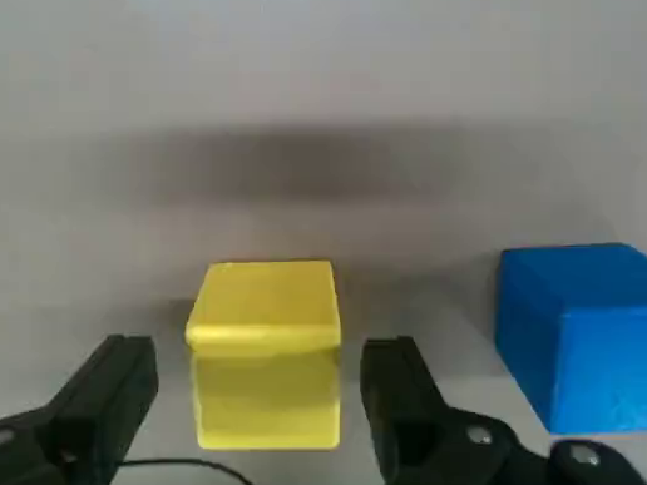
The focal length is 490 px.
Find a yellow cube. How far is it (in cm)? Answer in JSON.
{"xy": [262, 328], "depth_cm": 15.0}
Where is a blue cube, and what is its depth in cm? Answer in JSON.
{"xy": [594, 317], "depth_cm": 14.9}
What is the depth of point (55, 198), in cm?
18.6
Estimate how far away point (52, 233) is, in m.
0.191
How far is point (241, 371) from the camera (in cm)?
15.3
